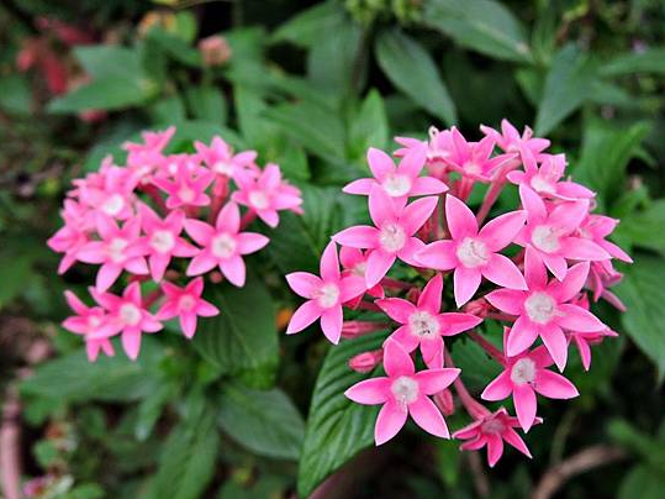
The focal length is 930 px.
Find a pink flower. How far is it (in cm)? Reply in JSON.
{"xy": [545, 309], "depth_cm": 13.9}
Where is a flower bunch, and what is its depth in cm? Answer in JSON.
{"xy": [481, 273], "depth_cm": 14.0}
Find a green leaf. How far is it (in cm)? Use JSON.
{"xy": [334, 418], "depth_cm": 15.7}
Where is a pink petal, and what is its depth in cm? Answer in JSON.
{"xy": [370, 390], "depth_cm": 14.1}
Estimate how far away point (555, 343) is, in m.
0.14
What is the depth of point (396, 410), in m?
0.14
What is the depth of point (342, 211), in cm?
18.4
